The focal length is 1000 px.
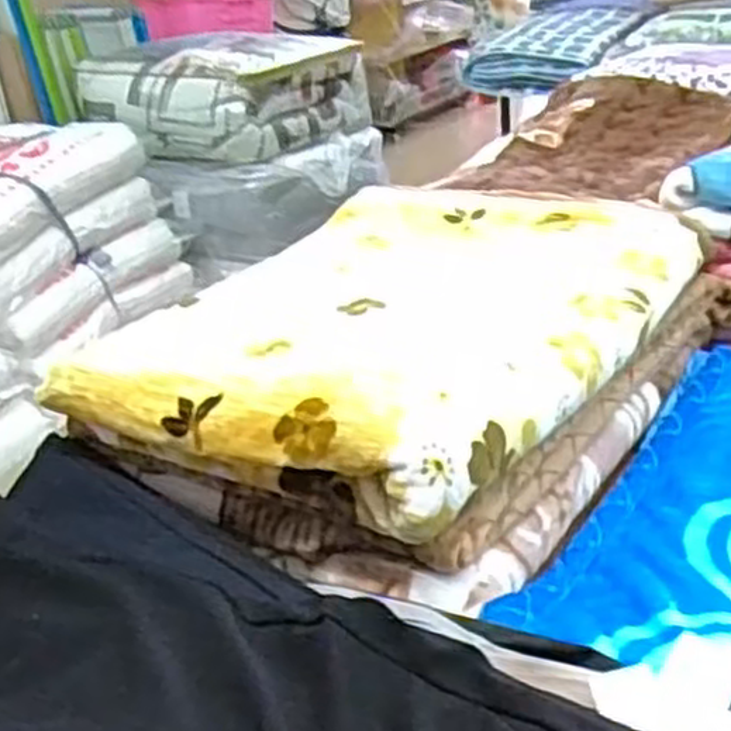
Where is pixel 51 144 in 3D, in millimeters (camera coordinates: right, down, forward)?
(-671, -473, 2148)

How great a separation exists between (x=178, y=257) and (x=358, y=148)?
0.537m

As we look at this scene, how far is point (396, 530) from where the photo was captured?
0.814 meters

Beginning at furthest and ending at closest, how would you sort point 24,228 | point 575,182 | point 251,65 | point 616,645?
point 251,65 → point 24,228 → point 575,182 → point 616,645

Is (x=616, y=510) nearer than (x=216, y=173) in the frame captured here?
Yes

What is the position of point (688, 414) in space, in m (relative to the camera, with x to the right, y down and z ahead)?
(0.382, 0.058, 1.183)

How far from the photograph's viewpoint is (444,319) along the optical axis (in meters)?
1.066

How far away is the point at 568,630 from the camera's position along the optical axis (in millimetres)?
829

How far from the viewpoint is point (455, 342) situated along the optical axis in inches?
39.12

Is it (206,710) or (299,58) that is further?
(299,58)

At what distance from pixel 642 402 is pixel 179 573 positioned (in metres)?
0.622

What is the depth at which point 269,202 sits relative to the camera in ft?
7.517

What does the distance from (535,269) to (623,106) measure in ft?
3.005

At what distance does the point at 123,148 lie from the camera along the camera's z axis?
2217 millimetres

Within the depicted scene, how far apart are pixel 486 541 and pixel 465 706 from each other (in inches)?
13.85

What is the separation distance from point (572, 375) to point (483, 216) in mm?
467

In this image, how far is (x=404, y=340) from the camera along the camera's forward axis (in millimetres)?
1009

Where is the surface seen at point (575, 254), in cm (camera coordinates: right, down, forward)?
(25.4, -13.5, 120.8)

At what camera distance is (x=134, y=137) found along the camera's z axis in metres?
2.224

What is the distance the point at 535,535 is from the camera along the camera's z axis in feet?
3.097

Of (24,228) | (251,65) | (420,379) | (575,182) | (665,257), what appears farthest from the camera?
(251,65)

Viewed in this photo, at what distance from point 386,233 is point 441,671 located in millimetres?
871

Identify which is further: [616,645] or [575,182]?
[575,182]
